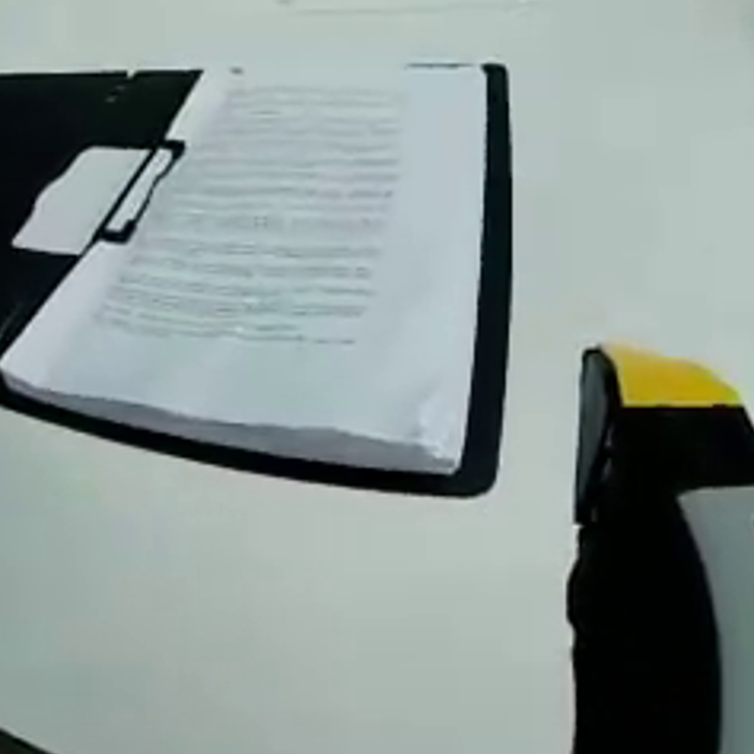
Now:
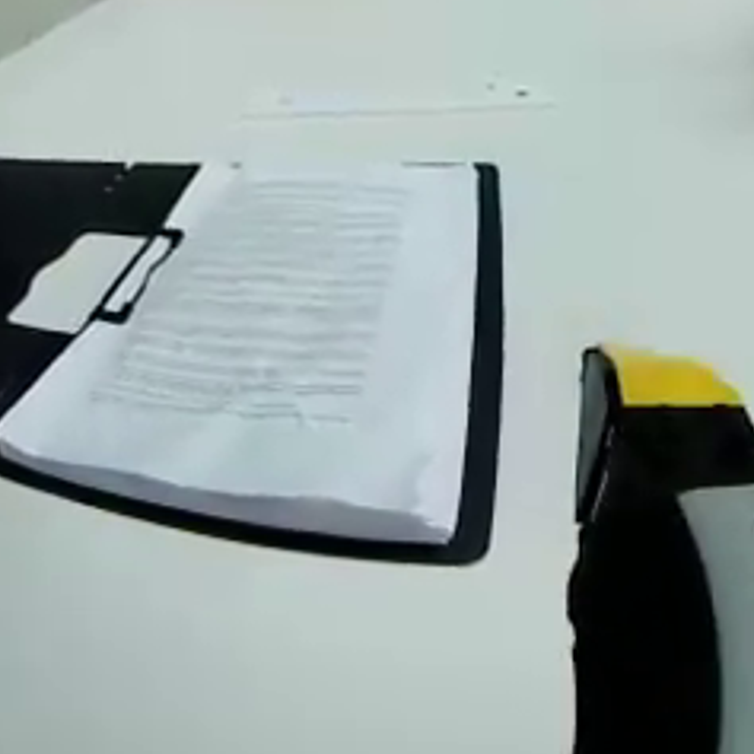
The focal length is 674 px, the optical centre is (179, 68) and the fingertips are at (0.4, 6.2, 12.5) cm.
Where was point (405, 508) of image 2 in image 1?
[410, 438]
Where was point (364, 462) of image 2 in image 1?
[369, 388]
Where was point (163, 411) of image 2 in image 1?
[167, 336]
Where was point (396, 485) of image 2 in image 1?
[401, 413]
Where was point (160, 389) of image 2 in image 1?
[163, 312]
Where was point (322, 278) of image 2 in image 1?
[325, 189]
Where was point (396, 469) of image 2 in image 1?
[401, 396]
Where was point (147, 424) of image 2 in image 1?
[152, 350]
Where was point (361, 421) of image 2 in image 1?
[365, 343]
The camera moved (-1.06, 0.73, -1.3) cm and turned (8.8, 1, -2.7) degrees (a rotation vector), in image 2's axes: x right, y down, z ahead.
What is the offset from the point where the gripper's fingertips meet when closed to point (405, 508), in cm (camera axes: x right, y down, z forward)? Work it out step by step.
In image 1: (410, 438)
Lens distortion: too large to triangulate
Depth by eye ≈ 20.5 cm
Right of the camera ≈ 8.5 cm
Down from the camera ≈ 16.7 cm
From the fingertips = (right, down, depth) − fingertips = (8.5, 16.7, 20.5) − (0.4, 6.2, 12.5) = (8.1, 10.5, 8.0) cm
Between the fingers? no
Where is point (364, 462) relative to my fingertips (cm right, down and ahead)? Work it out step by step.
In image 1: (369, 388)
Lens distortion: too large to triangulate
Depth by eye ≈ 23.3 cm
Right of the camera ≈ 7.5 cm
Down from the camera ≈ 16.1 cm
From the fingertips = (right, down, depth) − fingertips = (7.5, 16.1, 23.3) − (0.4, 6.2, 12.5) = (7.1, 9.9, 10.8) cm
Between the fingers? no
